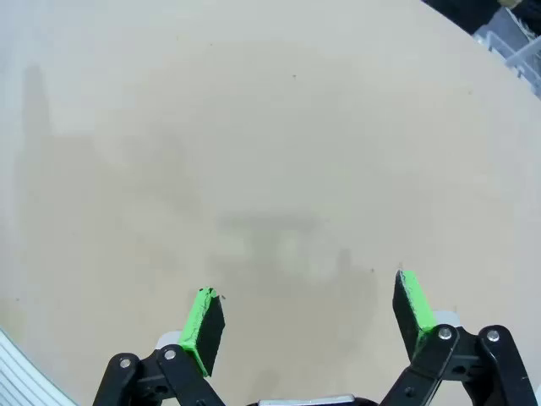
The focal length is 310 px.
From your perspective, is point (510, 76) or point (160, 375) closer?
point (160, 375)

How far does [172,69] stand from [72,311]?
245mm

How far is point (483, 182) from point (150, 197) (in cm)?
32.0

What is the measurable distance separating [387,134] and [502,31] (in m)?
1.991

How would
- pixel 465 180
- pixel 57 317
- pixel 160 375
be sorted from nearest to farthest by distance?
pixel 160 375, pixel 57 317, pixel 465 180

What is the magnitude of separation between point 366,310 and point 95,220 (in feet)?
0.810

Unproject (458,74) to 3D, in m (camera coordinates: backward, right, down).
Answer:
(-0.274, 0.209, -0.151)

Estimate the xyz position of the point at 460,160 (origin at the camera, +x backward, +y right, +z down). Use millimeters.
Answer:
(-261, 187, -48)

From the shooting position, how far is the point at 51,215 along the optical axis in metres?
0.239

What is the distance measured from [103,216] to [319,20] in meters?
0.282

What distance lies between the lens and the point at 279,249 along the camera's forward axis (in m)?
0.244

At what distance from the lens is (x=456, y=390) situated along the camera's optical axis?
0.767 feet

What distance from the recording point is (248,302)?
9.38 inches

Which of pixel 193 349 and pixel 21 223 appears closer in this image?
pixel 193 349

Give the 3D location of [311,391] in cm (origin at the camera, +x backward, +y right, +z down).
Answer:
(-23.0, 3.5, 15.6)

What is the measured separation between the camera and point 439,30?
28.0 centimetres

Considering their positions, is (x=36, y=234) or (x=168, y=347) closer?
(x=168, y=347)

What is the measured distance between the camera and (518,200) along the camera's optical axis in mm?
261

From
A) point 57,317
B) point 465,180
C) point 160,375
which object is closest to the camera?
point 160,375

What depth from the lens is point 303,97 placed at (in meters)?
0.261

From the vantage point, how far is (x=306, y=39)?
26.9cm

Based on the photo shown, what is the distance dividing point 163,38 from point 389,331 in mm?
352

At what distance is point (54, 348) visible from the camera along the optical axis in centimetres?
22.3
